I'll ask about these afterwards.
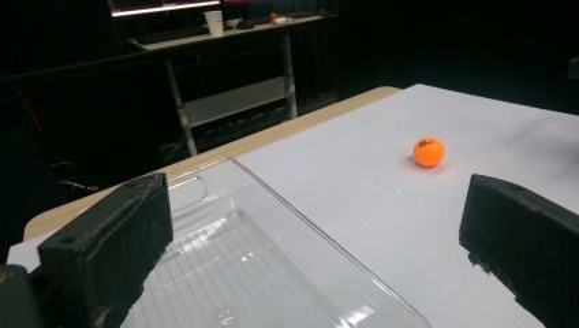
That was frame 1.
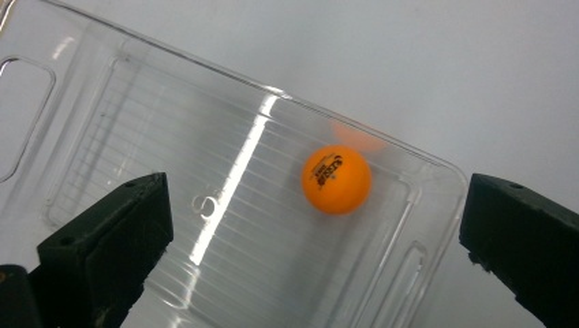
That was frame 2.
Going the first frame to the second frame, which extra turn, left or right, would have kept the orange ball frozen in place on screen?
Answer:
left
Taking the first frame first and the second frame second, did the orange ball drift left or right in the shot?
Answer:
left
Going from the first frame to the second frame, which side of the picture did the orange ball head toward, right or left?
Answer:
left
